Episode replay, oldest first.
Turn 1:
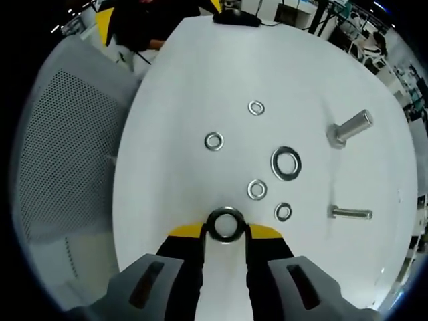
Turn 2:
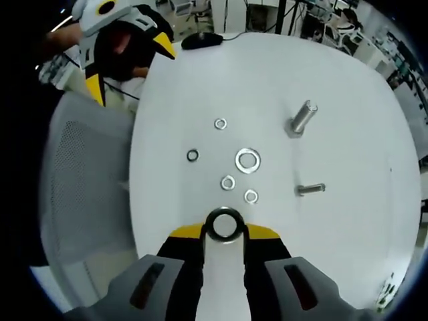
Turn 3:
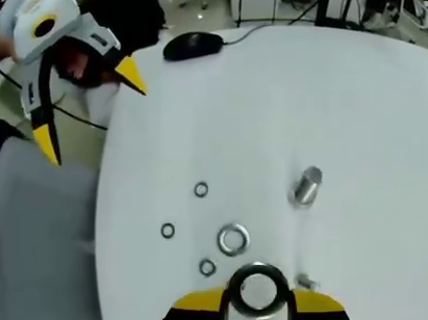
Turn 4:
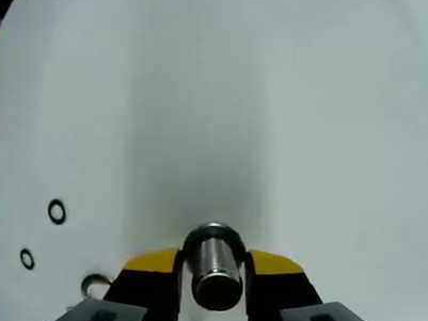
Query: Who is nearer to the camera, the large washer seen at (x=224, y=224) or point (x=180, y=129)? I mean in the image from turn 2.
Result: the large washer seen at (x=224, y=224)
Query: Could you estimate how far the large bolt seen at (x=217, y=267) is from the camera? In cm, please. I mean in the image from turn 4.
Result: 8.0 cm
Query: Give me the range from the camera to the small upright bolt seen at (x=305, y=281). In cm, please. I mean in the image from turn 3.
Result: 17.0 cm
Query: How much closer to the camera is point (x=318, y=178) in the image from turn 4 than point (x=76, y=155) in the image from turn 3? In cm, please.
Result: 99.2 cm
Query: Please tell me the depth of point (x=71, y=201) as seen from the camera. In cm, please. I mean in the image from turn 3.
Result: 27.1 cm
